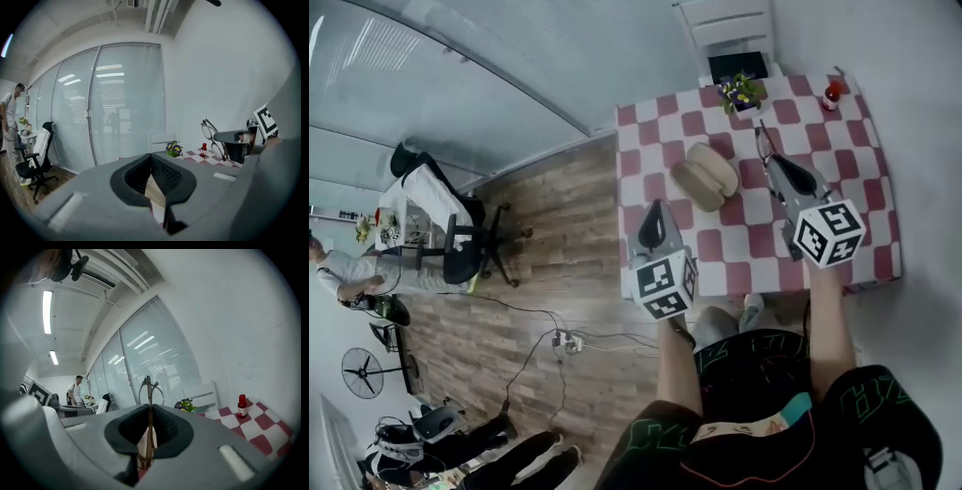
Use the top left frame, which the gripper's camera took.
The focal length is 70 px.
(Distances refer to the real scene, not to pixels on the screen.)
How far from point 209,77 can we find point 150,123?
32.57 inches

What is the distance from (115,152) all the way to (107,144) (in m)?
0.153

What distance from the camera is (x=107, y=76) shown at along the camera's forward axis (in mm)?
829

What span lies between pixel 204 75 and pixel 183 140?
2.771 ft

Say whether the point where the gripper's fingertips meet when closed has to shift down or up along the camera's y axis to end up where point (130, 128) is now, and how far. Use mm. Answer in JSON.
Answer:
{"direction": "down", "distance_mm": 60}

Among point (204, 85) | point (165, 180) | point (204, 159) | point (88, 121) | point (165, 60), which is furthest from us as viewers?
point (165, 60)

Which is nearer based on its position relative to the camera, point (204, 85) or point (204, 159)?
point (204, 159)

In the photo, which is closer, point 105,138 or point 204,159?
point 204,159

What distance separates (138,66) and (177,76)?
0.612 meters

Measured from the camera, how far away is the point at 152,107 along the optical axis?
93.5 cm

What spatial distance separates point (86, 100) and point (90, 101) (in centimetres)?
7.7

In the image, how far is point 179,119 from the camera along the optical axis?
3.161 ft

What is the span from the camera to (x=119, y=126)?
2.902ft

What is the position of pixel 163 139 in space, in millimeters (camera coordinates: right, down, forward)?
(169, 248, 900)

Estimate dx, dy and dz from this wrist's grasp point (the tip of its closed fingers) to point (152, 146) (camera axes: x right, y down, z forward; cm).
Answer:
(2.5, 28.2, 75.6)

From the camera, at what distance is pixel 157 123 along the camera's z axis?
3.119 feet

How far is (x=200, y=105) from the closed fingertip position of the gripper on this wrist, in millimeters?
776

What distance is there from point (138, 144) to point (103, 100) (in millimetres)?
760

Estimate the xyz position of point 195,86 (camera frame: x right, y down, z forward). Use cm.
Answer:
(51.8, -38.0, 68.9)

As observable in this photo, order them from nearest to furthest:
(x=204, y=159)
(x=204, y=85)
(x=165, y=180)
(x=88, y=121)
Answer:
(x=165, y=180), (x=204, y=159), (x=204, y=85), (x=88, y=121)

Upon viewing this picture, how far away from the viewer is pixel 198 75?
62.0 cm

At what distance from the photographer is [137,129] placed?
917 millimetres

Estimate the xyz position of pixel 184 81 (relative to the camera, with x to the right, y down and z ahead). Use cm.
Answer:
(48.4, -54.0, 88.4)

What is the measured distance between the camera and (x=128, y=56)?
0.851 metres

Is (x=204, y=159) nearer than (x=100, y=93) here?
Yes

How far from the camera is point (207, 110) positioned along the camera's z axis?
22.44 inches

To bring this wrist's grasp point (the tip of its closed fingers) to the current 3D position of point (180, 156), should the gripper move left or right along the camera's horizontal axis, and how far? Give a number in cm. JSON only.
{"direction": "right", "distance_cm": 17.9}
